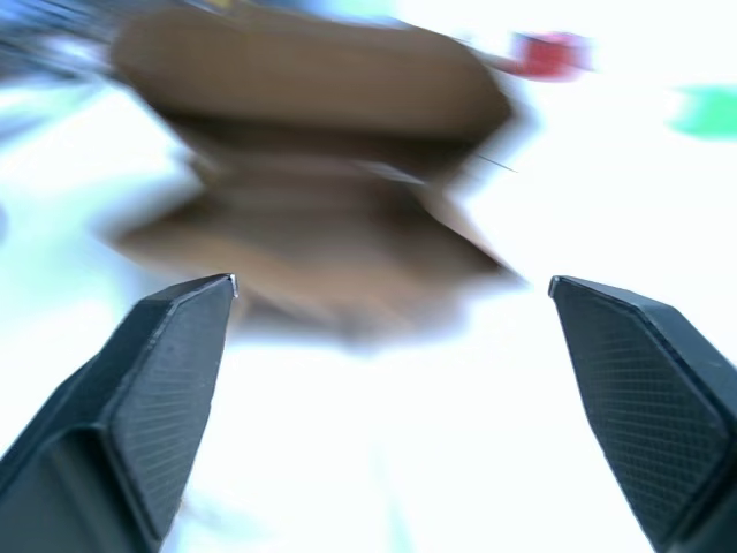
Question: Say the depth of the surface at 172,296.
Answer: 0.077 meters.

Question: Would you say the surface at 607,312 lies more than 0.1 meters from where the camera is? True or false?
Answer: False.

Question: Report the depth value at the surface at 631,494.
Answer: Its depth is about 0.072 meters.

Question: How far back from the lens is the surface at 192,357?
Answer: About 0.078 meters from the camera.

Question: Estimate depth: the surface at 674,419.
Answer: Roughly 0.062 meters.

